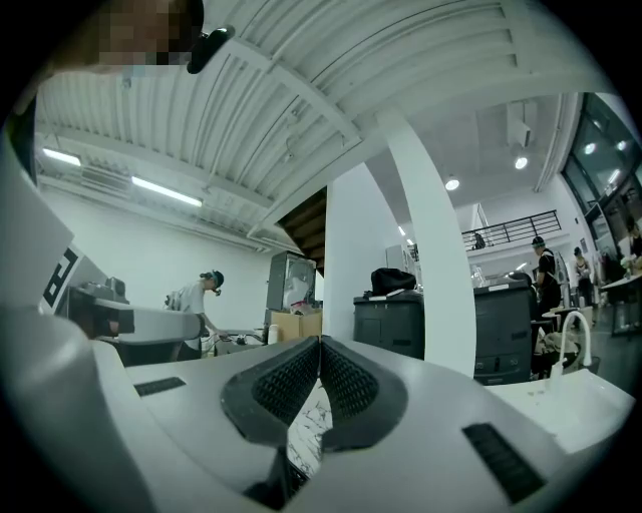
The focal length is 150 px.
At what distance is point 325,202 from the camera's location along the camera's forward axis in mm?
2078

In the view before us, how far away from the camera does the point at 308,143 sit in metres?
1.413

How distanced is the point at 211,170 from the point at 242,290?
2411mm

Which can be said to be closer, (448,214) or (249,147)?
(448,214)

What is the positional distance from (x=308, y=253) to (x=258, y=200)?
1339mm

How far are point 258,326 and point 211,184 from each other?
2926mm

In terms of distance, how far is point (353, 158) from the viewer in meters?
1.338

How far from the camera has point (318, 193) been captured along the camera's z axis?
2008 mm

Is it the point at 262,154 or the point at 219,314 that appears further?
the point at 219,314

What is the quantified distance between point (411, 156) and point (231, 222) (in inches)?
130.46

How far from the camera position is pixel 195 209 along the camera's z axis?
2.422m

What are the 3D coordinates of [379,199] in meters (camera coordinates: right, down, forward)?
(1.117, -1.166, 2.737)

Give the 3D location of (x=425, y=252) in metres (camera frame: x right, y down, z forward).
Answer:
(0.471, -0.030, 0.612)

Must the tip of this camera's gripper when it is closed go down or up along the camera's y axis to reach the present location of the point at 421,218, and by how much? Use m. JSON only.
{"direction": "up", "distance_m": 0.253}

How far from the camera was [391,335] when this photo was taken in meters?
0.898

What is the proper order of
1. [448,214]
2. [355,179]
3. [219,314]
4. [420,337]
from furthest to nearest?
[219,314]
[355,179]
[420,337]
[448,214]

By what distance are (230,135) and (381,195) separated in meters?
2.826

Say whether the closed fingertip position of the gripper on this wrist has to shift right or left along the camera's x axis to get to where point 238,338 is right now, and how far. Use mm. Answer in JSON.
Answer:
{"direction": "left", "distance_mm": 753}

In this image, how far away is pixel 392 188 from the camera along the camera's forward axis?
464.0 centimetres

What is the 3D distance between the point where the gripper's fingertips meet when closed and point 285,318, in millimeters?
1299

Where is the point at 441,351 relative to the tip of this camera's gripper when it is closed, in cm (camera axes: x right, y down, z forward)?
(48.2, 31.2, 34.7)

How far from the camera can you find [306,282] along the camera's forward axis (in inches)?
85.22

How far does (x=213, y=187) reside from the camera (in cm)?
177.1

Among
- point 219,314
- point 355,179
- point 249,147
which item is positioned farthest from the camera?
point 219,314

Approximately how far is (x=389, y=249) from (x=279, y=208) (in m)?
1.838

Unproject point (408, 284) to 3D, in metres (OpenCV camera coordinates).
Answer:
(0.698, 0.199, 1.119)

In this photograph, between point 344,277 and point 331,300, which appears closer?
point 331,300
